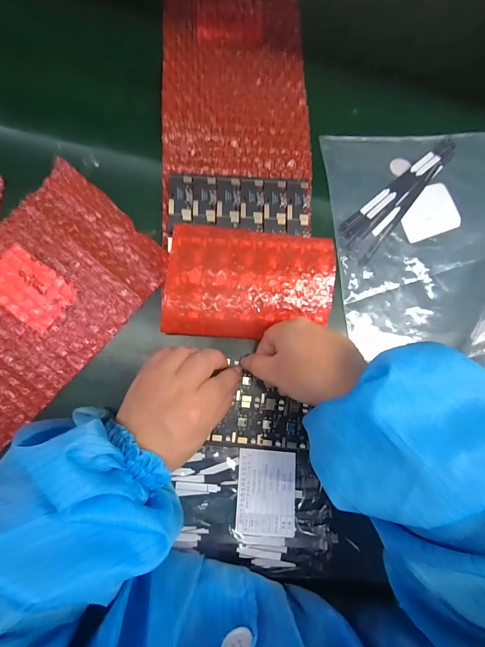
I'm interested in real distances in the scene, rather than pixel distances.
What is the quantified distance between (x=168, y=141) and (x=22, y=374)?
246 millimetres

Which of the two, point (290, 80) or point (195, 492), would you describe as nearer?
point (195, 492)

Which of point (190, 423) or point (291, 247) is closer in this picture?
point (190, 423)

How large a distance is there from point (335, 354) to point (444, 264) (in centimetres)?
18.8

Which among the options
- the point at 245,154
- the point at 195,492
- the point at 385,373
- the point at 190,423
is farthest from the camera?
the point at 245,154

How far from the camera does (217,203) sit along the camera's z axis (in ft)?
0.994

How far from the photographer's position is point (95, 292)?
0.931 feet

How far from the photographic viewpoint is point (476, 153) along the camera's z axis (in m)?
0.348

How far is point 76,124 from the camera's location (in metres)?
0.433

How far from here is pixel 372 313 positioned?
0.313 metres

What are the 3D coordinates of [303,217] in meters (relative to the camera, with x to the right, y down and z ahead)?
(0.059, -0.103, 0.312)

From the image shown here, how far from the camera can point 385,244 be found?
32.0 cm

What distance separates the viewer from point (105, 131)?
0.476 metres

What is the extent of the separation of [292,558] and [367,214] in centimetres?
32.0

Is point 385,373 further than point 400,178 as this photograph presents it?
No

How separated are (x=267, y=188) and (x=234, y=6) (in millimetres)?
208

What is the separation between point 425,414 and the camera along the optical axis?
0.604 feet

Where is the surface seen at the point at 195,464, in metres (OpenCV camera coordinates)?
(-0.041, 0.122, 0.279)

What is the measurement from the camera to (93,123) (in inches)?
17.89

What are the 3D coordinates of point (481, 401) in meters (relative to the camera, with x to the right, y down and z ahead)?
(0.138, 0.045, 0.189)

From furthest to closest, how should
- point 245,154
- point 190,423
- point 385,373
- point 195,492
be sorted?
point 245,154 > point 195,492 > point 190,423 > point 385,373

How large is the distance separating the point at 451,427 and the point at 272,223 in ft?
0.715

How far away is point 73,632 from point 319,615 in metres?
0.155
